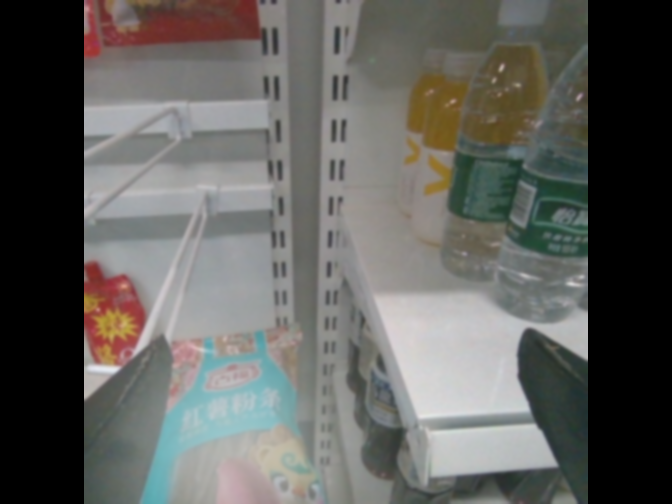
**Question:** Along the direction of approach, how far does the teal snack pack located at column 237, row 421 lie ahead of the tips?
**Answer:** 252 mm.

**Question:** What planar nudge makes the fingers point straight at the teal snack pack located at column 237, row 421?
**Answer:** 85 mm to the left, then 342 mm down.

